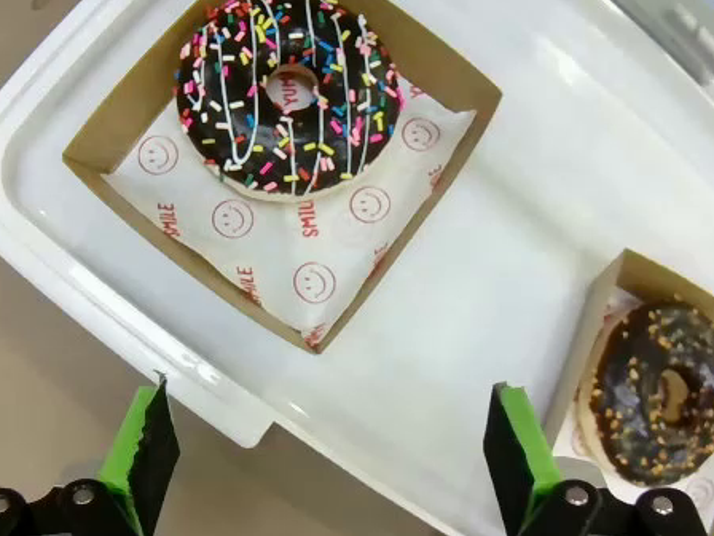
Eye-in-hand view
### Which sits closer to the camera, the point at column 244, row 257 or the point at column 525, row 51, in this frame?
Of the two, the point at column 244, row 257 and the point at column 525, row 51, the one nearest the camera is the point at column 244, row 257.

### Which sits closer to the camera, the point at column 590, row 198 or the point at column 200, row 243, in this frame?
Of the two, the point at column 590, row 198 and the point at column 200, row 243, the one nearest the camera is the point at column 200, row 243.

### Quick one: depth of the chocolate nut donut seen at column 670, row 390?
Along the camera's viewing axis, the chocolate nut donut seen at column 670, row 390 is 25.4cm out.

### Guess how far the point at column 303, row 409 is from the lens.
The z-distance from the camera to the point at column 303, row 409 is 23.9cm.

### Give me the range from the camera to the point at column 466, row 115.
The point at column 466, row 115 is at a depth of 27.1cm.

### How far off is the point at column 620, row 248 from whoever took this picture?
In this image, the depth of the point at column 620, row 248 is roughly 28.3cm.

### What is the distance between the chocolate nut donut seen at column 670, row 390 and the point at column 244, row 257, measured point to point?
The point at column 244, row 257 lies at a distance from the chocolate nut donut seen at column 670, row 390 of about 21.4cm.

